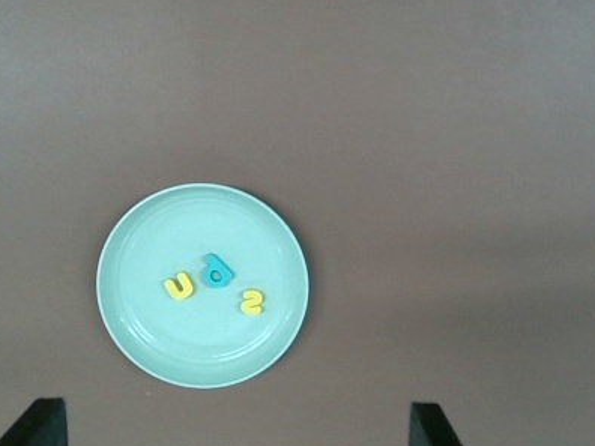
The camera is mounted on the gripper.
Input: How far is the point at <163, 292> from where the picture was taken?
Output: Around 56.4 centimetres
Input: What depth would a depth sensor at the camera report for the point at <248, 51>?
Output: Around 53.7 centimetres
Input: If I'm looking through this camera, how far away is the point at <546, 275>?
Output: Around 58.5 centimetres
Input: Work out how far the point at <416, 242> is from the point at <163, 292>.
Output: Around 25.2 centimetres
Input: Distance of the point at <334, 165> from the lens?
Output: Around 55.8 centimetres
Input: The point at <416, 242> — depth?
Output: Around 57.4 centimetres
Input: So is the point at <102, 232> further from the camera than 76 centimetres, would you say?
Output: No
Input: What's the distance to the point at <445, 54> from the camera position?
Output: Around 54.4 centimetres
